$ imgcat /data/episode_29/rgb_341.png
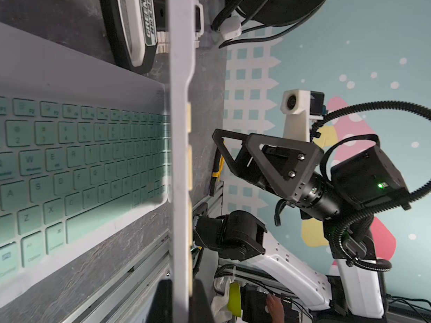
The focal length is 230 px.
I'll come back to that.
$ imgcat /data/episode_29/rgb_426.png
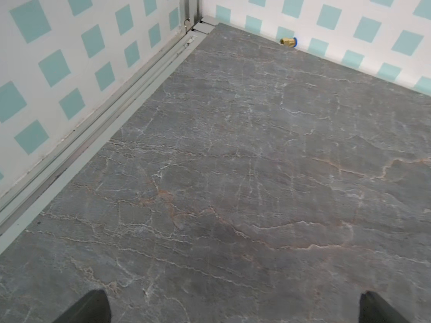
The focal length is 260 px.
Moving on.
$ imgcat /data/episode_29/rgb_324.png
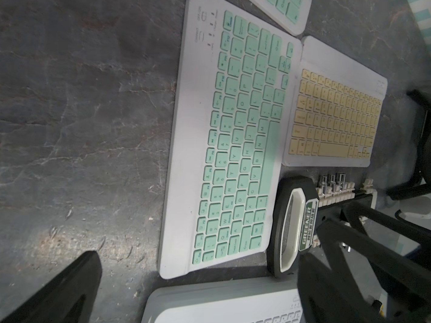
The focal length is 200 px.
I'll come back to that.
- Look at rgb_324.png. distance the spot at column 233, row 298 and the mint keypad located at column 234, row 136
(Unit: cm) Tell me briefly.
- About 16.5 cm.
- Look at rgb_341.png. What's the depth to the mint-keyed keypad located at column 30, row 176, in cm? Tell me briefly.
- Approximately 12.2 cm.
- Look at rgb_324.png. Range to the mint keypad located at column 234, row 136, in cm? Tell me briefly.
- Close to 21.9 cm.
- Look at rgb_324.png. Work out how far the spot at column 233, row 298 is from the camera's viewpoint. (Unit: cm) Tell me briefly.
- 23.3 cm, roughly.
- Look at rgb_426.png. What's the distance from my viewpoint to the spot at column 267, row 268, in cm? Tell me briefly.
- 21.7 cm.
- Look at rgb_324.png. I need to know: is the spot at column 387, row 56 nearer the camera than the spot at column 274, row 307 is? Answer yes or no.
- no
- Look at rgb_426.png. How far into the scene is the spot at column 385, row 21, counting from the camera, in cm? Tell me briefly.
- Maybe 38.3 cm.
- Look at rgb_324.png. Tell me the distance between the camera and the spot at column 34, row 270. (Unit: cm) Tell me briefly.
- That's 13.9 cm.
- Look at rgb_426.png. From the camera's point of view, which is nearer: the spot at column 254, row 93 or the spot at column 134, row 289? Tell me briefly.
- That's the spot at column 134, row 289.
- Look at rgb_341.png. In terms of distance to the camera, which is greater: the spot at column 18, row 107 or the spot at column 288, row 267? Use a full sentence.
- The spot at column 288, row 267 is the more distant one.
